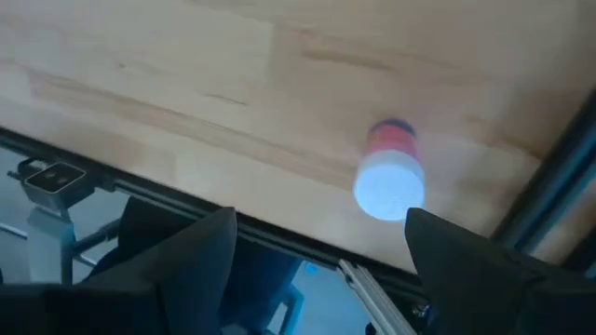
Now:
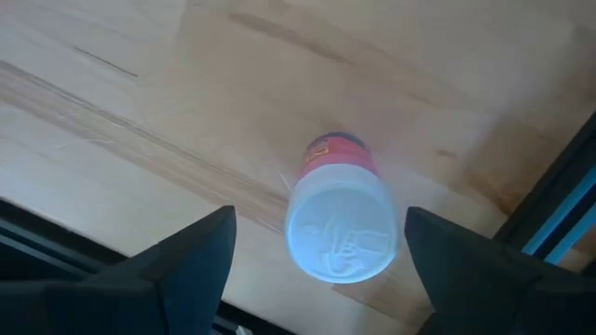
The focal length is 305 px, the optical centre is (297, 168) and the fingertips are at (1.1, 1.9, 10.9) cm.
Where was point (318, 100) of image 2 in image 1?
[372, 99]
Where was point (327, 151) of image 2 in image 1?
[379, 139]
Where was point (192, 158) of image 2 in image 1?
[290, 151]
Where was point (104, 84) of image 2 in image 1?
[227, 112]
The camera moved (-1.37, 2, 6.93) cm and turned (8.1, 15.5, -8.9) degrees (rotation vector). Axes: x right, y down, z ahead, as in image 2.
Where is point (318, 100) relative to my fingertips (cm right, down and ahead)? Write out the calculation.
In image 1: (372, 99)
Lens distortion: small
Without the rotation = (372, 99) rotated by (-8.1, -15.5, 8.9) degrees = (294, 150)
Shift in y = 150 - 100 = 50 px
Pixels from centre = 150 - 168 = -18 px
Depth = (focal length · move down - pixels from centre · move ahead) / shift = (305 · 2 - (-18) · 6.93) / 50 = (610 - (-124.74)) / 50 = 734.74 / 50 = 14.7 cm
Right of the camera = (x - centre x) · depth / focal length = (318 - 297) · 14.7 / 305 = 1.0 cm
Down from the camera = (y - centre y) · depth / focal length = (100 - 168) · 14.7 / 305 = -3.3 cm
Offset = (right, down, depth) - fingertips = (1.0, -3.3, 14.7) - (1.1, 1.9, 10.9) = (-0.1, -5.2, 3.8) cm
Would closing now pinch that exact spot? no
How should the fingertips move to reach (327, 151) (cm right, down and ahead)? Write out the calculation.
In image 1: (379, 139)
Lens distortion: small
Without the rotation = (379, 139) rotated by (-8.1, -15.5, 8.9) degrees = (295, 189)
Shift in y = 189 - 151 = 38 px
Pixels from centre = 189 - 168 = 21 px
Depth = (focal length · move down - pixels from centre · move ahead) / shift = (305 · 2 - 21 · 6.93) / 38 = (610 - 145.53) / 38 = 464.47 / 38 = 12.2 cm
Right of the camera = (x - centre x) · depth / focal length = (327 - 297) · 12.2 / 305 = 1.2 cm
Down from the camera = (y - centre y) · depth / focal length = (151 - 168) · 12.2 / 305 = -0.7 cm
Offset = (right, down, depth) - fingertips = (1.2, -0.7, 12.2) - (1.1, 1.9, 10.9) = (0.1, -2.6, 1.3) cm
Would closing now pinch that exact spot? no
